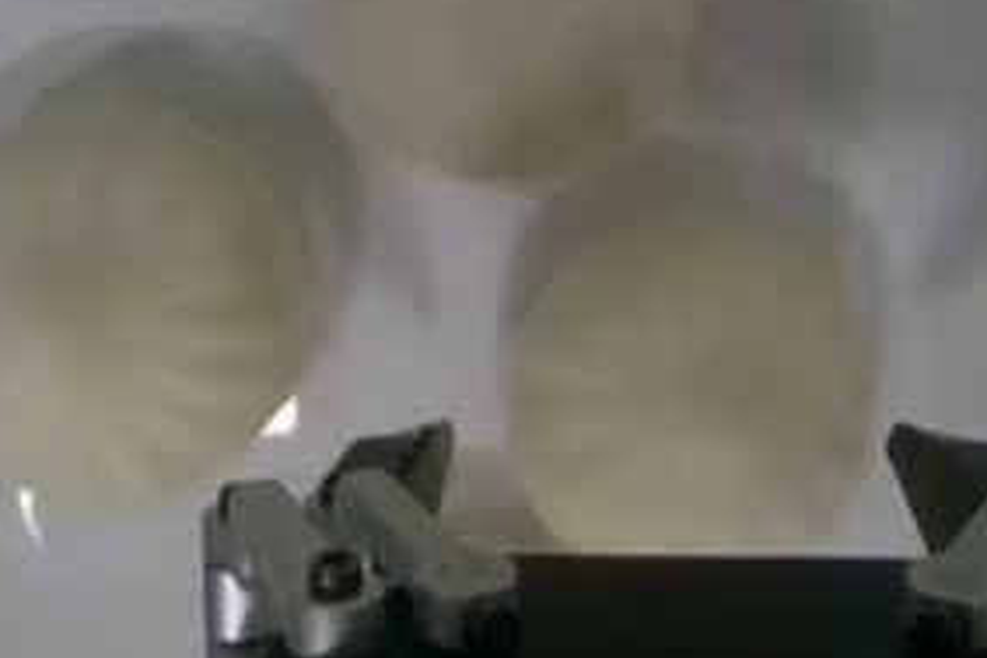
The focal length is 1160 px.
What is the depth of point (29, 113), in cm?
24.2
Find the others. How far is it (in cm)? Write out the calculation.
Pixel: (131, 257)
Edges: (9, 477), (206, 110)
Size in pixels = √((206 − 9)² + (477 − 110)²) = 417 px
Real size ≈ 8.2 cm
Depth = focal length × real size / size in pixels = 1160 × 8.2 / 417 = 22.8 cm
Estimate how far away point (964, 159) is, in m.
0.267
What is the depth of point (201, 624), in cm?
25.4
